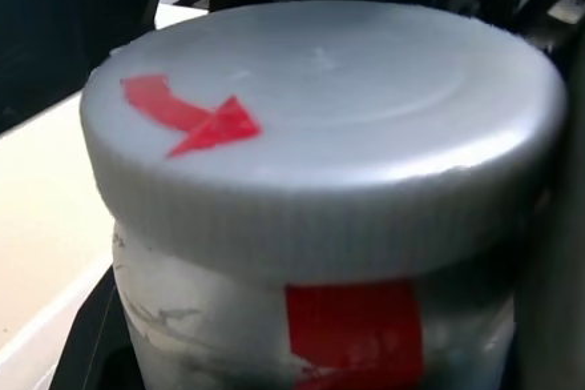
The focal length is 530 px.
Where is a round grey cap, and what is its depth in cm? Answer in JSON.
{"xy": [388, 153], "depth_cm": 5.3}
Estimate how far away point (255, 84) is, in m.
0.07
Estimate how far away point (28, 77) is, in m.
0.10
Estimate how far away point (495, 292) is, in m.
0.07
